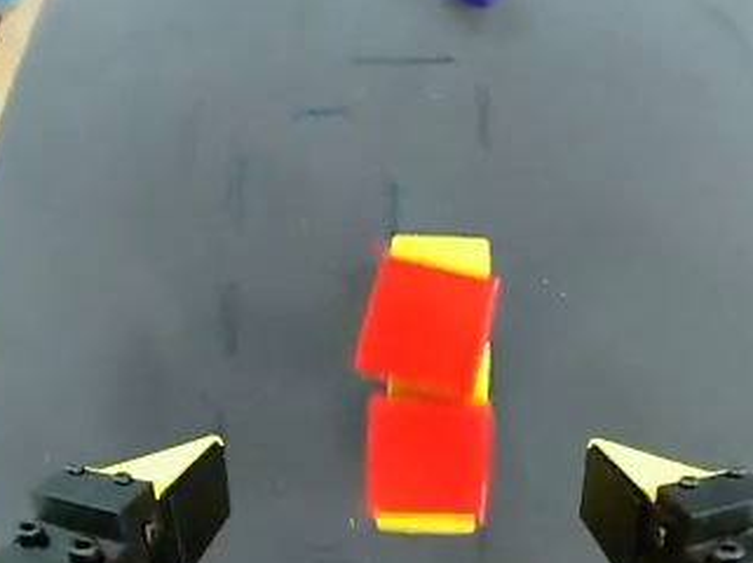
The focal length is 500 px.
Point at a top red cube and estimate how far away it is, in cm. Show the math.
Pixel: (423, 336)
Endpoints: (366, 312), (486, 342)
Apparent span = sqrt((486 - 366)^2 + (342 - 312)^2) = 124 px
Actual span ≈ 3.0 cm
Distance from the camera = focal length * actual span / apparent span = 500 * 3.0 / 124 = 12.1 cm
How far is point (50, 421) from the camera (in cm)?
22.9
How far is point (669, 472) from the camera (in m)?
0.083
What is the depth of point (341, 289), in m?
0.239
